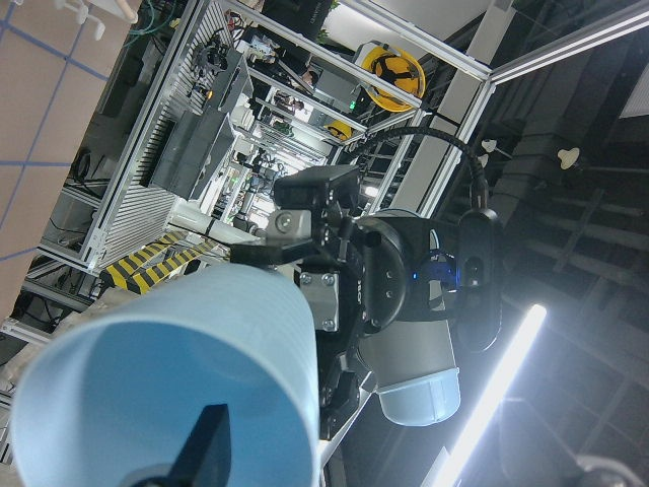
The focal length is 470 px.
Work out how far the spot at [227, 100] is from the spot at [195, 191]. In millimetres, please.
About 550 mm apart.
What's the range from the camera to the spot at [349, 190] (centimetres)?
That's 24.6 cm.
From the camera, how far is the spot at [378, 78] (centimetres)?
182.5 cm from the camera.
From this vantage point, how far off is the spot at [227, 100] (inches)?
I'd estimate 92.2 in.
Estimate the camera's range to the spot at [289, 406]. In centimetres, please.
Roughly 15.8 cm from the viewpoint.
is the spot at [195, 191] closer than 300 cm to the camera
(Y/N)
Y
